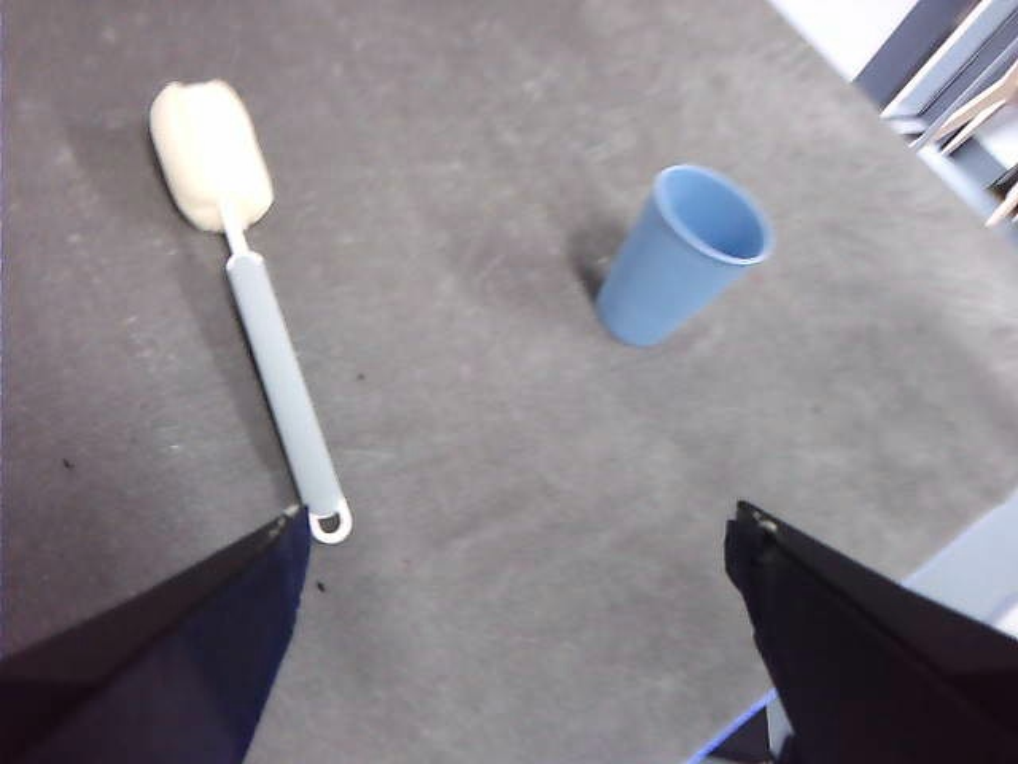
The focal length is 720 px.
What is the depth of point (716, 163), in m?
0.716
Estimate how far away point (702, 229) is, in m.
0.497
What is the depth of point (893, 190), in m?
0.837
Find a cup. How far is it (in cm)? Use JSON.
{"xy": [662, 279], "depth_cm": 45.9}
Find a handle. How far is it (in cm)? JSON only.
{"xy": [312, 470], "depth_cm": 35.1}
